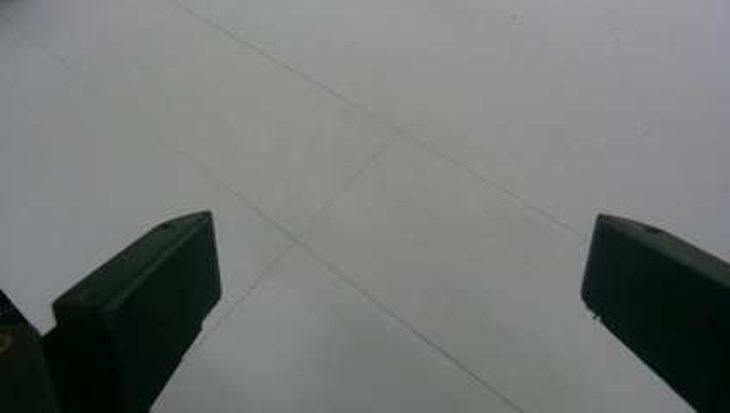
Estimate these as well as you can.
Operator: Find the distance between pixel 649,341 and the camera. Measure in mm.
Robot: 75
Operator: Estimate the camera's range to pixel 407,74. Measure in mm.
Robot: 256
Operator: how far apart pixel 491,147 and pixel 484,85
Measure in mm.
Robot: 51
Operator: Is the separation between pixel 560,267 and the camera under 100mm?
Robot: no
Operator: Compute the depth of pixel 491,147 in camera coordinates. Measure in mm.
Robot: 226
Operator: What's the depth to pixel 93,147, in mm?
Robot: 230
